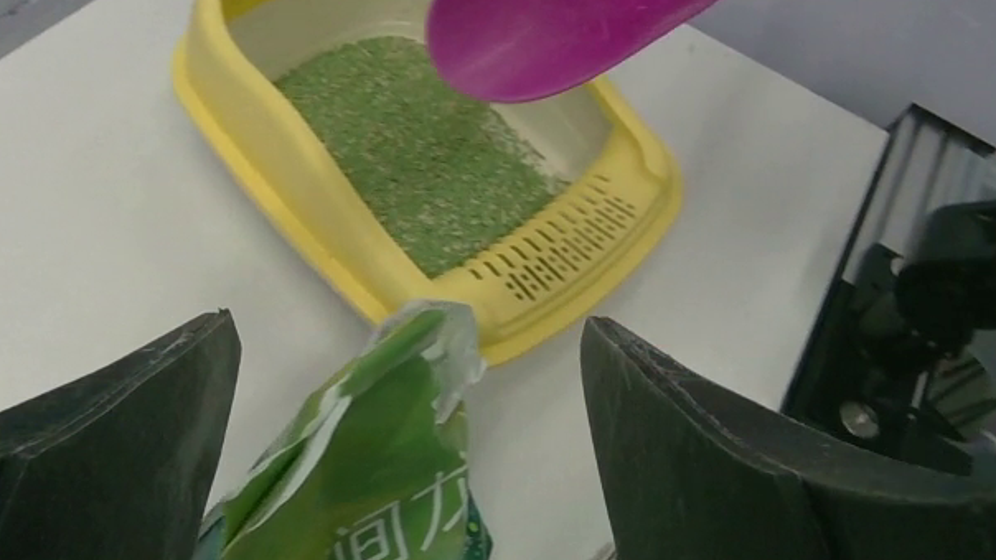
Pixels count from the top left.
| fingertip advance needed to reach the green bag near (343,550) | 7 millimeters |
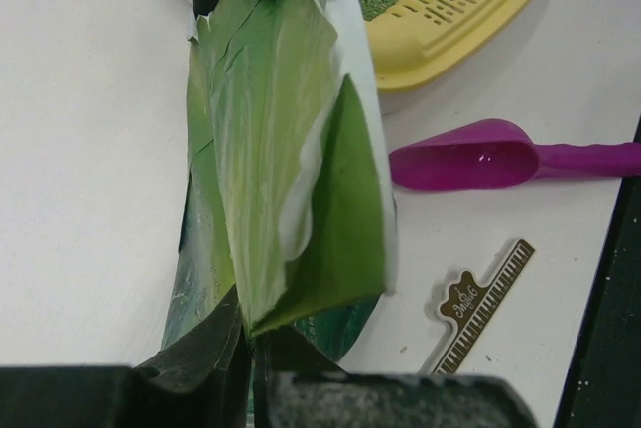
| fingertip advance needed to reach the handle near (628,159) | 189 millimeters |
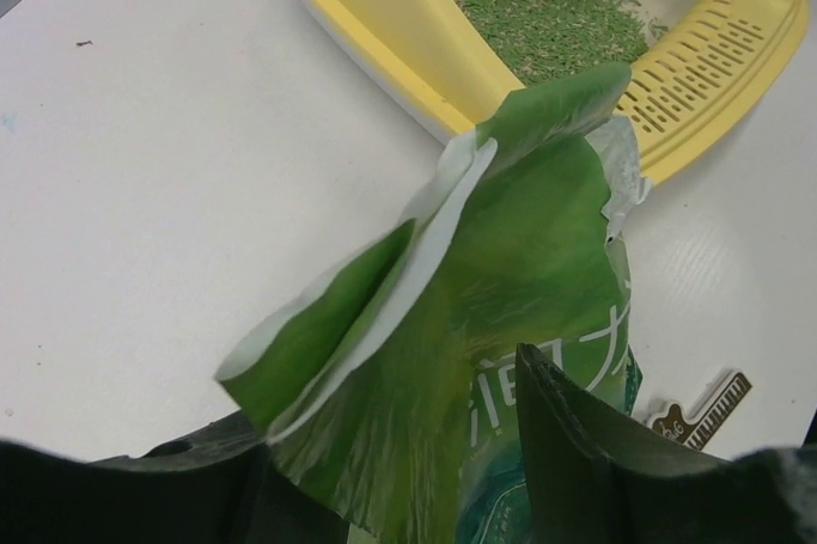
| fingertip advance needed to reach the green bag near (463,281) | 8 millimeters |
